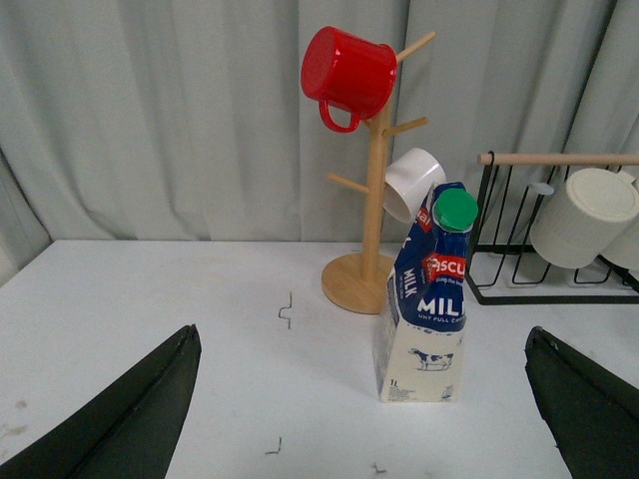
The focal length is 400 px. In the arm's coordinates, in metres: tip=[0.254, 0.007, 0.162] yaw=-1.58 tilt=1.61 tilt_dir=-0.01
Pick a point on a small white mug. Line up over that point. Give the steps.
Small white mug: at (593, 207)
Going straight down, the gripper lands: below the picture
Error right in the picture: about 0.278 m
Error up in the picture: about 0.302 m
Picture right, in the arm's axes = (cos(yaw), sin(yaw)) = (cos(-1.58), sin(-1.58)) = (-0.009, -1.000)
Picture up, in the arm's axes = (-sin(yaw), cos(yaw)) = (1.000, -0.009)
Move = error right * picture right + error up * picture up = 0.278 * (-0.009, -1.000) + 0.302 * (1.000, -0.009) = (0.299, -0.281) m
Goal = tip + move = (0.254, 0.007) + (0.299, -0.281) = (0.553, -0.274) m
Distance to move = sqrt(0.299^2 + (-0.281)^2) = 0.410 m
Lined up before the move (within 0.02 m)? 0.410 >= 0.02, so no
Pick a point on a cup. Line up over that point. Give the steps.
Cup: at (349, 72)
Going straight down, the gripper lands: below the picture
Error right in the picture: about 0.017 m
Error up in the picture: about 0.302 m
Picture right, in the arm's axes = (cos(yaw), sin(yaw)) = (cos(-1.58), sin(-1.58)) = (-0.009, -1.000)
Picture up, in the arm's axes = (-sin(yaw), cos(yaw)) = (1.000, -0.009)
Move = error right * picture right + error up * picture up = 0.017 * (-0.009, -1.000) + 0.302 * (1.000, -0.009) = (0.302, -0.020) m
Goal = tip + move = (0.254, 0.007) + (0.302, -0.020) = (0.556, -0.013) m
Distance to move = sqrt(0.302^2 + (-0.020)^2) = 0.303 m
Lined up before the move (within 0.02 m)? 0.303 >= 0.02, so no
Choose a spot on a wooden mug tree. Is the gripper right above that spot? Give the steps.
Wooden mug tree: at (353, 278)
Going straight down, the gripper lands: below the picture
Error right in the picture: about 0.042 m
Error up in the picture: about 0.366 m
Picture right, in the arm's axes = (cos(yaw), sin(yaw)) = (cos(-1.58), sin(-1.58)) = (-0.009, -1.000)
Picture up, in the arm's axes = (-sin(yaw), cos(yaw)) = (1.000, -0.009)
Move = error right * picture right + error up * picture up = 0.042 * (-0.009, -1.000) + 0.366 * (1.000, -0.009) = (0.366, -0.045) m
Goal = tip + move = (0.254, 0.007) + (0.366, -0.045) = (0.620, -0.038) m
Distance to move = sqrt(0.366^2 + (-0.045)^2) = 0.369 m
Lined up (within 0.02 m)? 0.369 >= 0.02, so no
